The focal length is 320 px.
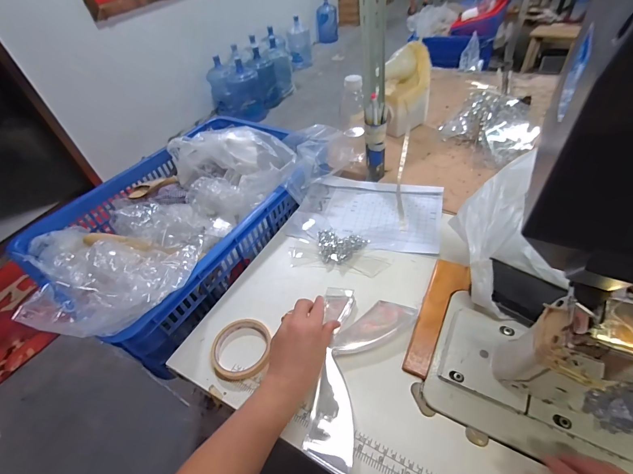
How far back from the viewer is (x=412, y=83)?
839 mm

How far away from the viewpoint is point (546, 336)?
299 mm

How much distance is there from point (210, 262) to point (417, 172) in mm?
527

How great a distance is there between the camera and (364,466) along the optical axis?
365mm

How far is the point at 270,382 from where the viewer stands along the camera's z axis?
1.246 feet

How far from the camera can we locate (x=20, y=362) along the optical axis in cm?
134.1

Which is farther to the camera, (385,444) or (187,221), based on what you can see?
(187,221)

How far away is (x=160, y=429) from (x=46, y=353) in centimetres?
61.2

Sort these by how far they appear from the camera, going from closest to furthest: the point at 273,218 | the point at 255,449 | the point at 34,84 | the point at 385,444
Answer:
the point at 255,449, the point at 385,444, the point at 273,218, the point at 34,84

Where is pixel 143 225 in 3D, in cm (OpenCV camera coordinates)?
(-31.4, -2.0, 58.2)

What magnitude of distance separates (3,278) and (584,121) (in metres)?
2.334

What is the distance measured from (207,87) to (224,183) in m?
2.175

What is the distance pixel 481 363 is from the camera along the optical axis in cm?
41.4

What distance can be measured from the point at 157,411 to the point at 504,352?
1327 mm

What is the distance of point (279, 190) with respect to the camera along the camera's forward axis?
66.0 cm

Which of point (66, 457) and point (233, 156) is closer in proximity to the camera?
point (233, 156)

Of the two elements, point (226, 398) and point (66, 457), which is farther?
point (66, 457)

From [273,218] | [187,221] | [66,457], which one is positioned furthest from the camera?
[66,457]

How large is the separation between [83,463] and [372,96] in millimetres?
1490

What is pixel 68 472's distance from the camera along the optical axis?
42.99 inches

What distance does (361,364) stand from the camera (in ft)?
1.465

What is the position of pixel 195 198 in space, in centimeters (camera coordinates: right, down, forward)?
(-27.5, -8.8, 72.9)

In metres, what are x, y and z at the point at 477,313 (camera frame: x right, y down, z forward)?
(0.231, 0.110, 0.459)
